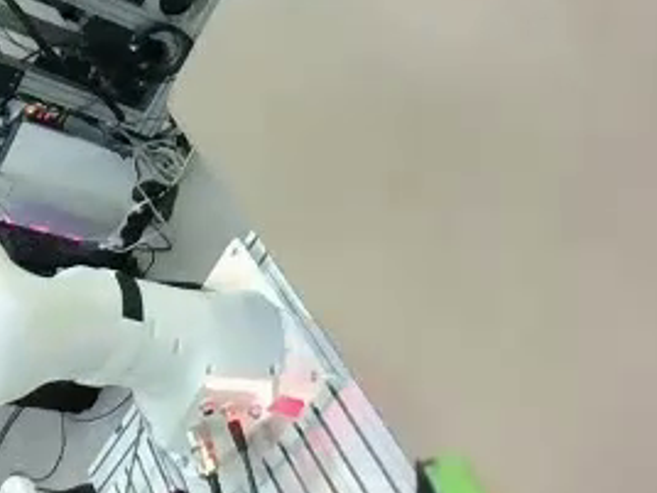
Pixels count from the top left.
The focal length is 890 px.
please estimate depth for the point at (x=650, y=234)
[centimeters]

Somewhere near 51.9 centimeters.

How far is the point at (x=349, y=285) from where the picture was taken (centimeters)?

About 69.4 centimeters.

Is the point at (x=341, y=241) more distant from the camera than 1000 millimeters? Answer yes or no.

no

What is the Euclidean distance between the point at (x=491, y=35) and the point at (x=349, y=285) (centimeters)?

My estimate is 22.1 centimeters.

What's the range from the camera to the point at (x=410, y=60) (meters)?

It's about 0.697 meters away.

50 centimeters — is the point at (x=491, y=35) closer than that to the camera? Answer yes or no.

no

